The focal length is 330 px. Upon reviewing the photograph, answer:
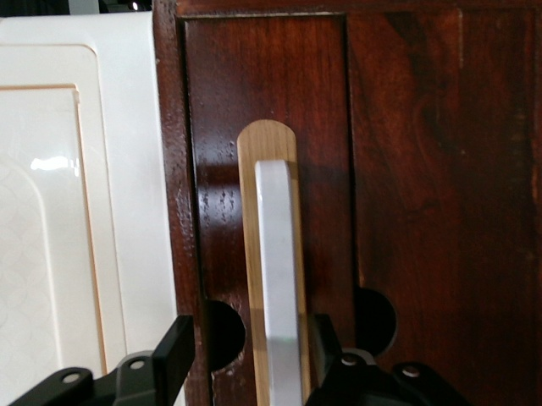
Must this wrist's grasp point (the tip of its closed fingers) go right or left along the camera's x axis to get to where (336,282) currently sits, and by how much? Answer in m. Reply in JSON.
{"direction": "right", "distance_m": 0.045}

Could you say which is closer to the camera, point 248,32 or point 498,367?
point 248,32

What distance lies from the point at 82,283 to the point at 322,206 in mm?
130

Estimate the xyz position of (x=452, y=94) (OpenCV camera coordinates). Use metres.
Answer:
(0.089, -0.056, 0.162)

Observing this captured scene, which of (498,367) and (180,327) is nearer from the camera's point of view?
(180,327)

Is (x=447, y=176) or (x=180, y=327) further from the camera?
(x=447, y=176)

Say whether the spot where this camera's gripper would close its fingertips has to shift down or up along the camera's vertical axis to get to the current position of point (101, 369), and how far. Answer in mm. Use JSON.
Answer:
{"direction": "down", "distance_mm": 34}

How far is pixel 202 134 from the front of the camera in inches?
6.36

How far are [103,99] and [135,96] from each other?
15mm

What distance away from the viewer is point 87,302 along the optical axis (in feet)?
0.557

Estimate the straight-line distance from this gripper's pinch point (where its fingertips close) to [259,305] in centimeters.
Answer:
0.7

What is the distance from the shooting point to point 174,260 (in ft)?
0.549

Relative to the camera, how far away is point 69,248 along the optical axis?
16.7 cm

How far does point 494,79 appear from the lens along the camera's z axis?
16.2 cm

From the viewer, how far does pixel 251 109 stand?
161mm

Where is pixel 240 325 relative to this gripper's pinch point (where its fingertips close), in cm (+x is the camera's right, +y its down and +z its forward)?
(-0.5, 1.0, 1.1)

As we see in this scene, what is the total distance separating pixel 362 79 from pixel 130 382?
0.158 m

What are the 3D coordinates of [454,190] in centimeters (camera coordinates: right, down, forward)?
(9.3, -0.9, 16.8)

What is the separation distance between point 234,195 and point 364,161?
0.068 meters

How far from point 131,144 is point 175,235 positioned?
50 mm

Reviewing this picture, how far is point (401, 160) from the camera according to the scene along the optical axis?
165 mm

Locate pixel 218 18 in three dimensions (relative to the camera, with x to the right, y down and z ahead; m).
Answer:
(-0.026, -0.090, 0.155)

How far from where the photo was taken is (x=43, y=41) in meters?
0.155

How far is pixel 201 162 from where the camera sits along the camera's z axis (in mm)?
163

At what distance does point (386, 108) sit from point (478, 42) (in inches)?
2.15
